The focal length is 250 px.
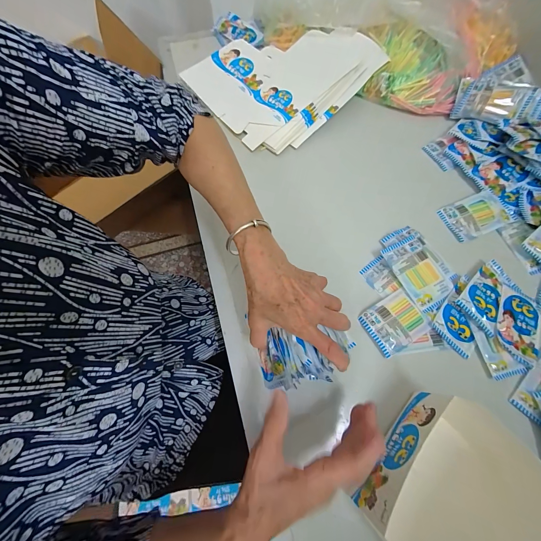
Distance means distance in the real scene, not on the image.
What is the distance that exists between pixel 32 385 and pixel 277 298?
7.50 inches

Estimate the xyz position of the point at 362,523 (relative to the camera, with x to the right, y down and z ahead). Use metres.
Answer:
(0.102, 0.280, 0.279)

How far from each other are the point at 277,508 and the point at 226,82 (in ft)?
2.132

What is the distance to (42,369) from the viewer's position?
0.168 meters

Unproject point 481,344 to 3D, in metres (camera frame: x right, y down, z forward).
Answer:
(0.282, 0.099, 0.338)

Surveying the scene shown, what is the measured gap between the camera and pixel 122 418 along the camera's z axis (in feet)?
0.797

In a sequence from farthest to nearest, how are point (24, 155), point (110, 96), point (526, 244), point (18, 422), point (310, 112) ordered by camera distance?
point (310, 112)
point (526, 244)
point (110, 96)
point (24, 155)
point (18, 422)

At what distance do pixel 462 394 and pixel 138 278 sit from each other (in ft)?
1.379

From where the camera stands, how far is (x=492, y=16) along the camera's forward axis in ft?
1.545

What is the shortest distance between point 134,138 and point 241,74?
1.277ft

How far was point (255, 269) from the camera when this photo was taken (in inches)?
9.97

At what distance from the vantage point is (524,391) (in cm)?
31.9

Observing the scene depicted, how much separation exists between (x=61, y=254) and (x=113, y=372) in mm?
108

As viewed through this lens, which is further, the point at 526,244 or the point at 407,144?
the point at 407,144

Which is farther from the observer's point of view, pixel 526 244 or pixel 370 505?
pixel 526 244

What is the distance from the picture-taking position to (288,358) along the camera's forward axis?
0.282 metres

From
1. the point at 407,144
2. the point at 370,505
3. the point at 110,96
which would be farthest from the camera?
the point at 407,144

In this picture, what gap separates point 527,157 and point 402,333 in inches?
14.67

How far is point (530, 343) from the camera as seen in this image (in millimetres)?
338

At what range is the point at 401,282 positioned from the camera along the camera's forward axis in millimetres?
363

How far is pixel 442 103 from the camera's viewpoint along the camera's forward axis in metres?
0.488

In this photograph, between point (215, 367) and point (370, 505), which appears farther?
point (215, 367)

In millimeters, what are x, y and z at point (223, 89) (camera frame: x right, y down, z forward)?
(-94, -359, 501)
